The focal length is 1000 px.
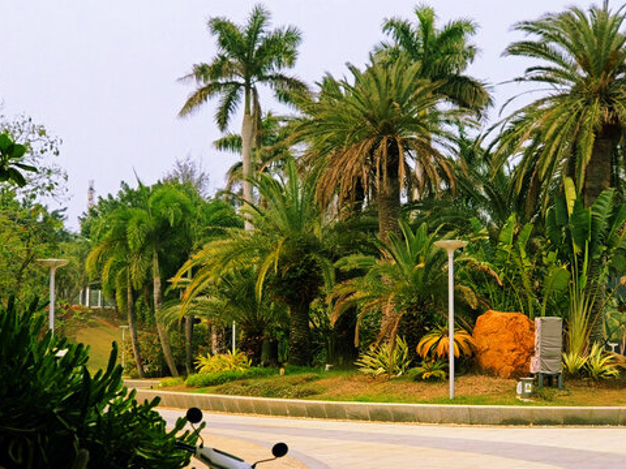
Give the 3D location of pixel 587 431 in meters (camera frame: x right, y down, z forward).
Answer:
(5.29, 3.81, 19.07)

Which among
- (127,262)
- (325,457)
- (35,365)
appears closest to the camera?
(35,365)

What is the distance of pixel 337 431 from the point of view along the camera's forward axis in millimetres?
18945

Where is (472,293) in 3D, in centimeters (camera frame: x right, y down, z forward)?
(399, 148, 2488)

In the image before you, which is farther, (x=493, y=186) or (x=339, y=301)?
(x=493, y=186)

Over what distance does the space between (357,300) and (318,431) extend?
7.74 m

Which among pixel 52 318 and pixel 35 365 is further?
pixel 52 318

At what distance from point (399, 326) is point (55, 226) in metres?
10.0

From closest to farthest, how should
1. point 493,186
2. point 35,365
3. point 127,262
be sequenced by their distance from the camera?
1. point 35,365
2. point 493,186
3. point 127,262

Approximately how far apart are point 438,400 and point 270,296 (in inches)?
332

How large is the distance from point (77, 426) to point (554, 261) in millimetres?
20730

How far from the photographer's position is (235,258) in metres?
29.0

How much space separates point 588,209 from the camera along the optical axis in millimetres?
25731

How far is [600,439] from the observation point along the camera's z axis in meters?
17.3

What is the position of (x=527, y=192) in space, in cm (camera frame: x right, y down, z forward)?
(668, -132, 3091)

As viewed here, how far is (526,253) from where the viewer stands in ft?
84.2

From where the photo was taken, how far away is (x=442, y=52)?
3914 centimetres

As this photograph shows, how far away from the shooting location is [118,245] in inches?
1639

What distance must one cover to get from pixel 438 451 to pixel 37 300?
10.5 meters

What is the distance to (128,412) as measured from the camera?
18.7 ft

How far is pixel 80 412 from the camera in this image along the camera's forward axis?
5.32 m

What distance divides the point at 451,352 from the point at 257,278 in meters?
8.55
